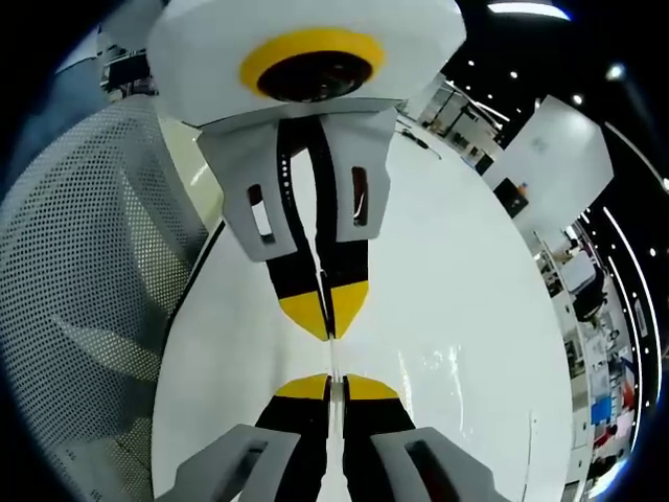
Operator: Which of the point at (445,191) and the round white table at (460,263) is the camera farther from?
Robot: the point at (445,191)
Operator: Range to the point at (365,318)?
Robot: 227 mm
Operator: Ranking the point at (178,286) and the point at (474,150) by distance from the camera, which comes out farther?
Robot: the point at (474,150)
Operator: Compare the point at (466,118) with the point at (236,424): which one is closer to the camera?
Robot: the point at (236,424)
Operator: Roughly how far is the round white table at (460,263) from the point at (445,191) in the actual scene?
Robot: 310 mm
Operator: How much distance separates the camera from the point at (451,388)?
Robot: 216 mm
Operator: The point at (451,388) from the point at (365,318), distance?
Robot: 147 mm
